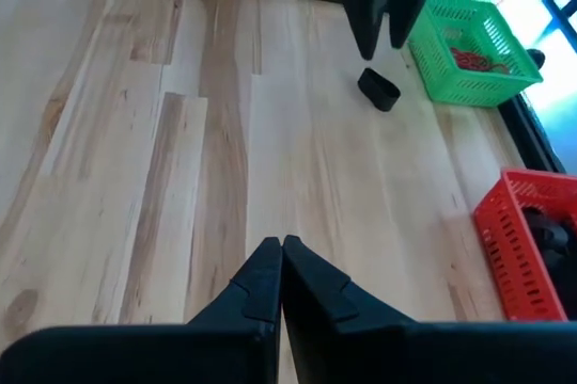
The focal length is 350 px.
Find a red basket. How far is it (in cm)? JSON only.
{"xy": [547, 191], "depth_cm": 32.1}
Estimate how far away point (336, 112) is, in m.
0.38
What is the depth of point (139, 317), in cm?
24.3
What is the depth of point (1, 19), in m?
0.36
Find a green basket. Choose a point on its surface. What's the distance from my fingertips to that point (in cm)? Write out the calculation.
Where the fingertips would meet: pixel (285, 251), depth ~ 10.9 cm
Green basket: pixel (462, 25), depth ~ 47.5 cm
Ahead = object depth - fingertip depth = 47.5 - 10.9 = 36.6 cm
Right of the fingertips ~ 28.0 cm
Down from the fingertips ~ -25.0 cm
Distance = sqrt(ahead**2 + right**2 + down**2) = sqrt(36.6**2 + 28.0**2 + (-25.0)**2) = 52.4 cm
